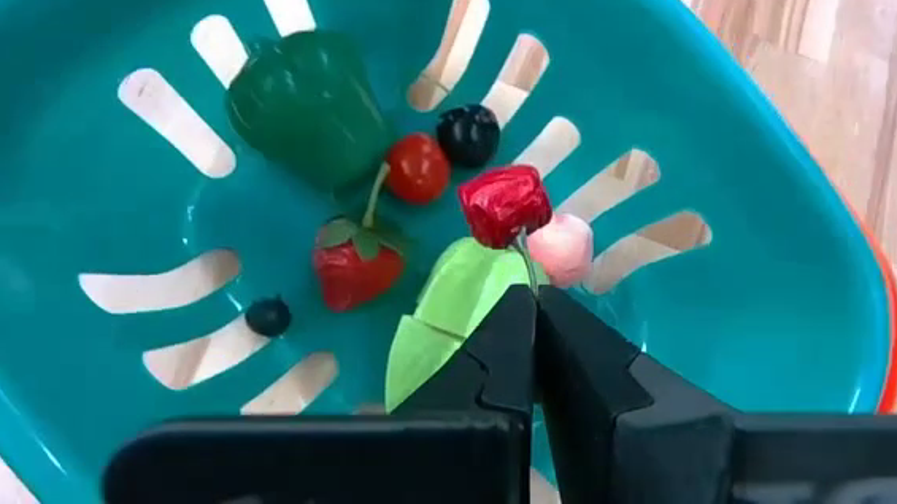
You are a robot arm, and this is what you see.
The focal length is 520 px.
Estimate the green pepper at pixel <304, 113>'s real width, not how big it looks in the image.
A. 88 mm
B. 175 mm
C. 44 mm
C
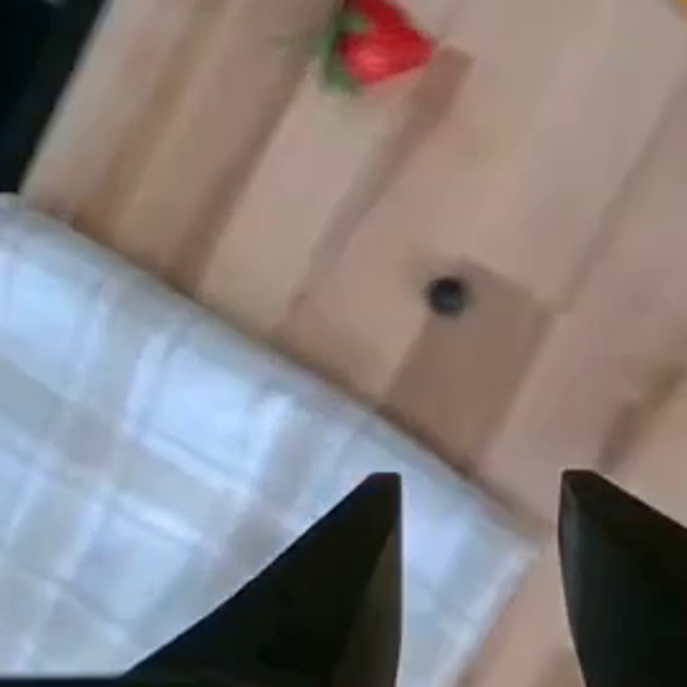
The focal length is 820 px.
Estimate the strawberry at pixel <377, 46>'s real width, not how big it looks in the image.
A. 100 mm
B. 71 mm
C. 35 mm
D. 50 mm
C
